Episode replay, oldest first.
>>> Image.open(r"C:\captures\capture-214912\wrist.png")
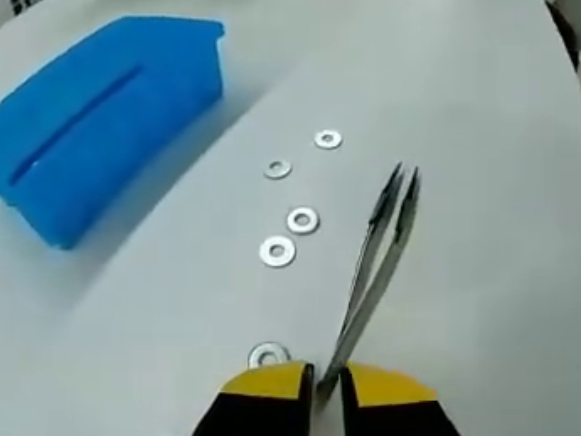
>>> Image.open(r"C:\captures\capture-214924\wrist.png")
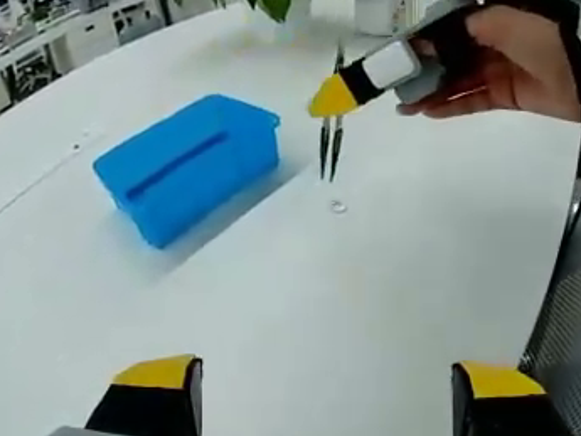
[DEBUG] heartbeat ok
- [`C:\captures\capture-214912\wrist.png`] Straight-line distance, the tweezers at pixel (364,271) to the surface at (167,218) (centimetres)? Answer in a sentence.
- The estimated distance from the surface at (167,218) to the tweezers at pixel (364,271) is 10.2 cm.
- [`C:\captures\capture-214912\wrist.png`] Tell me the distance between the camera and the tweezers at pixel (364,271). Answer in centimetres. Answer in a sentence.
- From the look of it, the tweezers at pixel (364,271) are 14.9 cm from the camera.
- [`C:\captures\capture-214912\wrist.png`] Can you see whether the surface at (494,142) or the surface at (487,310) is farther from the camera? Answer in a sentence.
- Of the two, the surface at (494,142) and the surface at (487,310), the farther is the surface at (494,142).
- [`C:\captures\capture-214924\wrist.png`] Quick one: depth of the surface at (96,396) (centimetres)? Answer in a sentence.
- The distance from the camera to the surface at (96,396) is 20.7 cm.
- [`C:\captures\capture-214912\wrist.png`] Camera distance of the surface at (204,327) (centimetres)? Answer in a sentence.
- Relative to the camera, the surface at (204,327) sits at a depth of 14.2 cm.
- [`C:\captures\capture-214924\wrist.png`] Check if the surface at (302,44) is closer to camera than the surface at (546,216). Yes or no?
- No.
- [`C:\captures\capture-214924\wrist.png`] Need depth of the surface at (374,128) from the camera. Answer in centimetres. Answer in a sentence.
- Seen from the camera, the surface at (374,128) lies at a depth of 39.1 cm.
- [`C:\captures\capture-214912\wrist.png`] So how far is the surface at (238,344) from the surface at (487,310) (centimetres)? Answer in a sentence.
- Going straight from the surface at (238,344) to the surface at (487,310) covers 10.6 cm.
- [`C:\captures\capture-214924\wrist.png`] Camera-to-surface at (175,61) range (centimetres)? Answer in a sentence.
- In camera coordinates, the surface at (175,61) has a depth of 68.1 cm.
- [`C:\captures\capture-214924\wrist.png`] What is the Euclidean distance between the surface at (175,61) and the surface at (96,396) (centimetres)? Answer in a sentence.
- The real-world distance between the surface at (175,61) and the surface at (96,396) is approximately 66.9 cm.
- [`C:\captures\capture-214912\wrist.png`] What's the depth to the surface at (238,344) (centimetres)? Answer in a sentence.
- From the lens, the surface at (238,344) is about 13.6 cm away.
